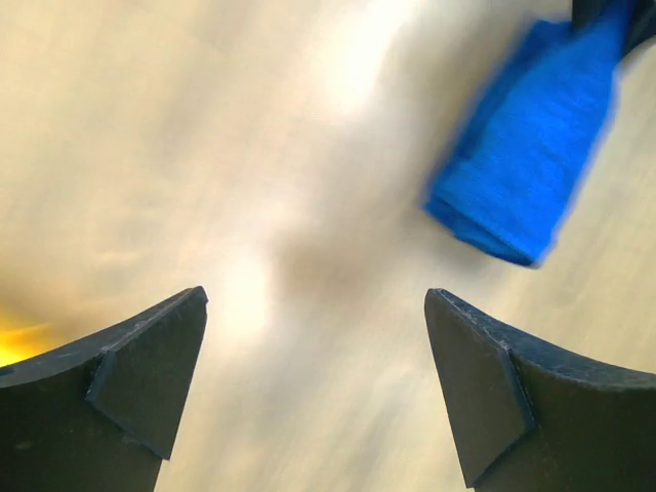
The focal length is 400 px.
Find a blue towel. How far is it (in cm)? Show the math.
Location: (502, 192)
Edges: (477, 246), (571, 30)
Apparent span = √((571 - 477)² + (246 - 30)²) = 236 px
True span ≈ 12.7 cm
Distance from the camera = focal length × true span / apparent span = 400 × 12.7 / 236 = 21.5 cm
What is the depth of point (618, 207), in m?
0.26
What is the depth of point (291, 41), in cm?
27.2
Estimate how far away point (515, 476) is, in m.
0.08
